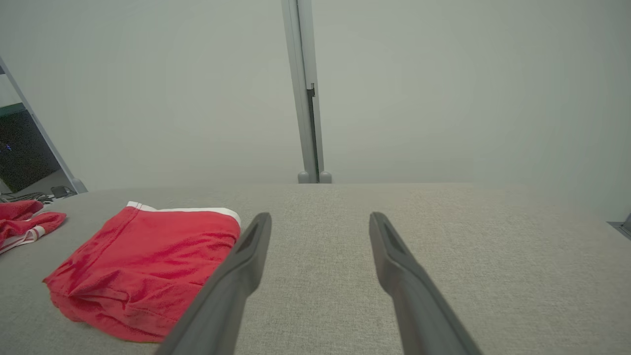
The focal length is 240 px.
From the viewpoint of this photo, the folded garment at (x=155, y=263) is 0.247 m away.
From the viewpoint, pixel (x=204, y=63) is farther than pixel (x=42, y=225) by approximately 0.280 m.
Seen from the camera, pixel (x=265, y=226) lies at a depth of 0.097 m.
The camera's distance to pixel (x=380, y=301) comes out to 0.234 m.
In camera coordinates, pixel (x=199, y=222) has a depth of 0.296 m.
Of pixel (x=225, y=210) and pixel (x=474, y=145), the one with the larger depth is pixel (x=474, y=145).
